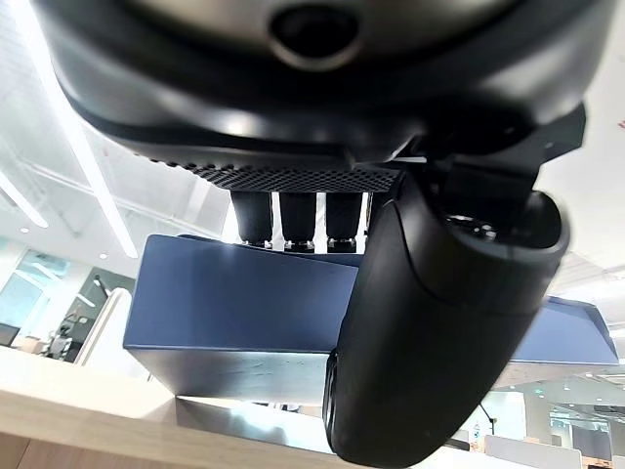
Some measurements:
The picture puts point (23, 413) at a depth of 5 inches.
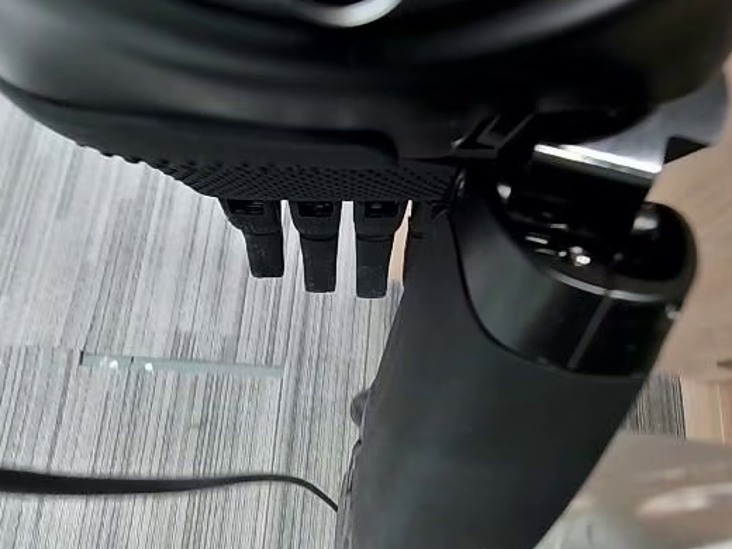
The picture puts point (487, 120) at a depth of 2 inches.
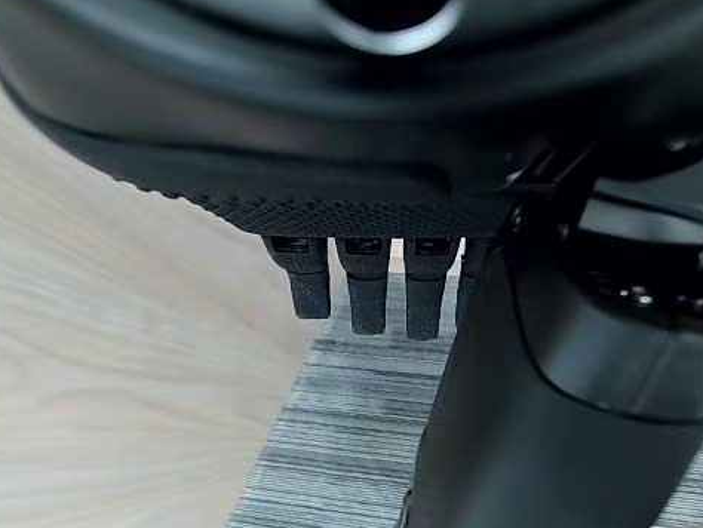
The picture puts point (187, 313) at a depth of 14 inches.
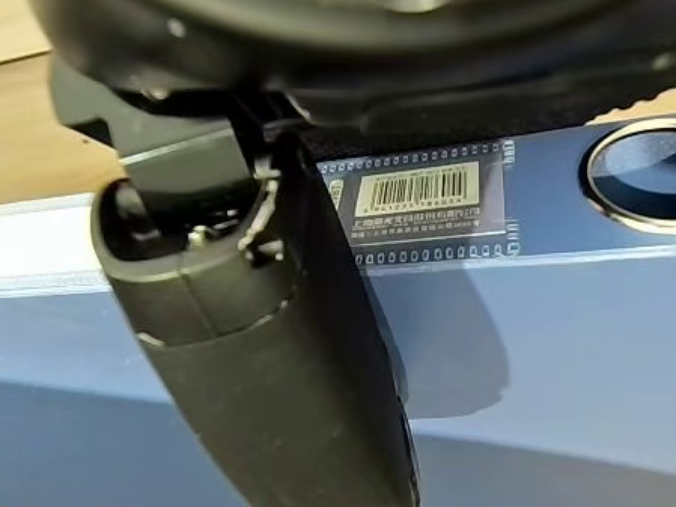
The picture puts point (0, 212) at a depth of 5 inches.
